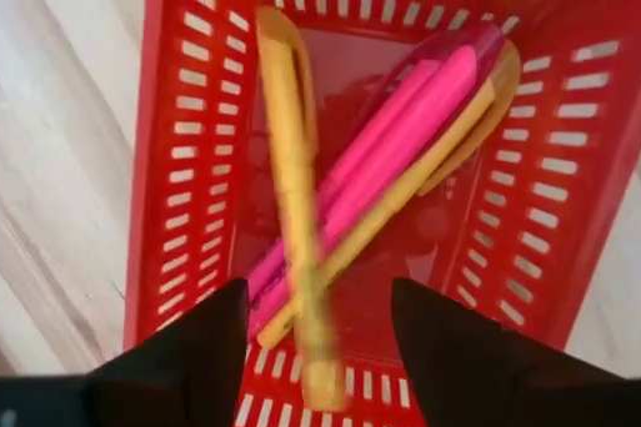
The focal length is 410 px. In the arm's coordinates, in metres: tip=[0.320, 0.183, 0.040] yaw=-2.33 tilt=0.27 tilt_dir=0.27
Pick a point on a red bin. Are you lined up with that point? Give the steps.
Red bin: pixel (180, 187)
Where the gripper would land: (339, 258)
Error right in the picture: about -0.044 m
Error up in the picture: about 0.029 m
Picture right, in the arm's axes = (cos(yaw), sin(yaw)) = (cos(-2.33), sin(-2.33)) = (-0.688, -0.725)
Picture up, in the arm's axes = (-sin(yaw), cos(yaw)) = (0.725, -0.688)
Move = error right * picture right + error up * picture up = -0.044 * (-0.688, -0.725) + 0.029 * (0.725, -0.688) = (0.051, 0.012) m
New position = tip + move = (0.320, 0.183) + (0.051, 0.012) = (0.371, 0.195) m
Length of the move = sqrt(0.051^2 + 0.012^2) = 0.052 m
Lined up (within 0.02 m)? 0.052 >= 0.02, so no
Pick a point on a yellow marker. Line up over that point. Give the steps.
Yellow marker: pixel (294, 199)
Where the gripper would land: (339, 258)
Error right in the picture: about -0.016 m
Error up in the picture: about 0.022 m
Picture right, in the arm's axes = (cos(yaw), sin(yaw)) = (cos(-2.33), sin(-2.33)) = (-0.688, -0.725)
Picture up, in the arm's axes = (-sin(yaw), cos(yaw)) = (0.725, -0.688)
Move = error right * picture right + error up * picture up = -0.016 * (-0.688, -0.725) + 0.022 * (0.725, -0.688) = (0.027, -0.004) m
New position = tip + move = (0.320, 0.183) + (0.027, -0.004) = (0.347, 0.179) m
Length of the move = sqrt(0.027^2 + (-0.004)^2) = 0.027 m
Already lined up (within 0.02 m)? 0.027 >= 0.02, so no
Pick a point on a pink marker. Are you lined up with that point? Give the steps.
Pink marker: pixel (385, 149)
Where the gripper would land: (339, 258)
Error right in the picture: about 0.014 m
Error up in the picture: about 0.039 m
Picture right, in the arm's axes = (cos(yaw), sin(yaw)) = (cos(-2.33), sin(-2.33)) = (-0.688, -0.725)
Picture up, in the arm's axes = (-sin(yaw), cos(yaw)) = (0.725, -0.688)
Move = error right * picture right + error up * picture up = 0.014 * (-0.688, -0.725) + 0.039 * (0.725, -0.688) = (0.019, -0.037) m
New position = tip + move = (0.320, 0.183) + (0.019, -0.037) = (0.339, 0.146) m
Length of the move = sqrt(0.019^2 + (-0.037)^2) = 0.042 m
Lined up (within 0.02 m)? 0.042 >= 0.02, so no
